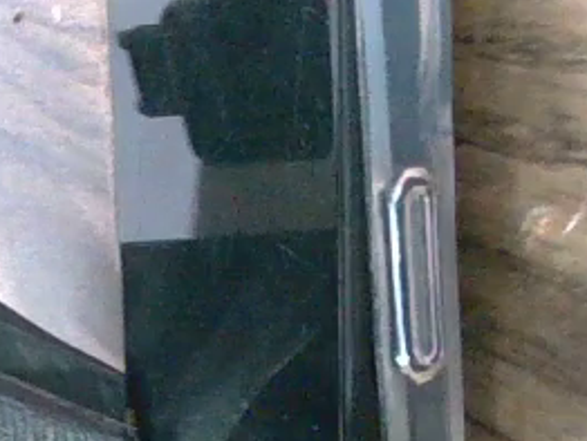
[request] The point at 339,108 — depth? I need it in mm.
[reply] 89 millimeters
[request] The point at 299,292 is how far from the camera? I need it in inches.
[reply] 3.8 inches
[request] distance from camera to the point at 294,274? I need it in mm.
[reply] 96 millimeters
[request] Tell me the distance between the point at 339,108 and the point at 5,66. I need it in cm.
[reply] 15.7 centimeters
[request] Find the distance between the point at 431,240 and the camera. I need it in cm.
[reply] 8.9 centimeters
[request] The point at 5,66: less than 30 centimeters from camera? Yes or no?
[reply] yes
